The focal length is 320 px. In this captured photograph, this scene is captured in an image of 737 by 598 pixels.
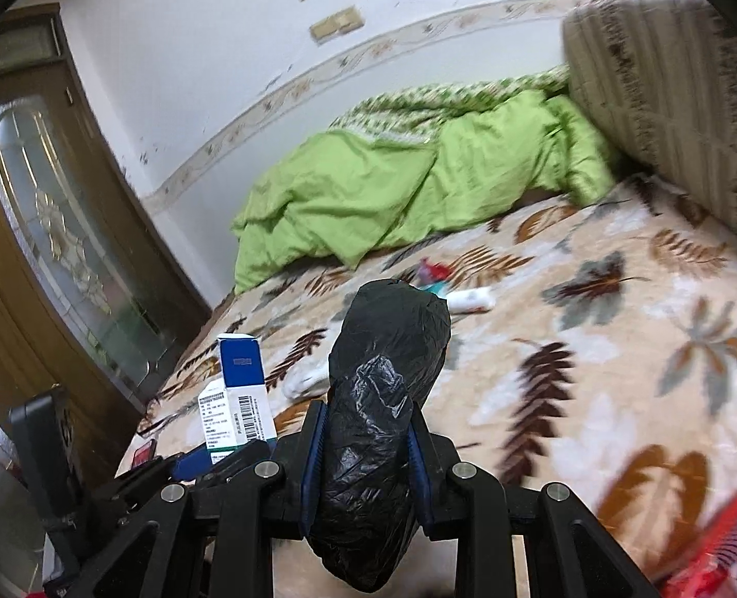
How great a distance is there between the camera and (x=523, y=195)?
0.632m

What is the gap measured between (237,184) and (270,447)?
1128mm

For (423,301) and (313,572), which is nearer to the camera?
(423,301)

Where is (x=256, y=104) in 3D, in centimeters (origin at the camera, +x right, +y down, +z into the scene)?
(-38.4, -69.2, 91.1)

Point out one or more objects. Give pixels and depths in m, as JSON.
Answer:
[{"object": "crumpled black plastic bag", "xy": [378, 408], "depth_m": 0.097}, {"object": "rumpled green duvet", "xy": [393, 187], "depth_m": 0.684}]

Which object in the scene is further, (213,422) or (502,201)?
(502,201)

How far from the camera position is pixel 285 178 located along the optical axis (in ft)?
2.523

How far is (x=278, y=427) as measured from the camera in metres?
0.371

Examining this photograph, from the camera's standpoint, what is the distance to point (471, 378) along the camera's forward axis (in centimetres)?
31.2

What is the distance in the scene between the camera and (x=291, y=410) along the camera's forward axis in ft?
1.287

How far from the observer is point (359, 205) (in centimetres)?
68.2

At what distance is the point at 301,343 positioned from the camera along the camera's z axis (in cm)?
53.3

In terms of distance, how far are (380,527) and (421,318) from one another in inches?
3.09

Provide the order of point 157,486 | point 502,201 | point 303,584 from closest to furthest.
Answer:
point 157,486 → point 303,584 → point 502,201

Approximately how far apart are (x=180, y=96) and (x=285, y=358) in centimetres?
115.7

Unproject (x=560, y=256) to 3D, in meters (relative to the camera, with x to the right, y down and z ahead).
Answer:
(0.288, -0.069, 0.409)

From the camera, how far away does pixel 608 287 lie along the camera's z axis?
1.028ft

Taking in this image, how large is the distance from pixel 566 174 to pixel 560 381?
56.7 cm
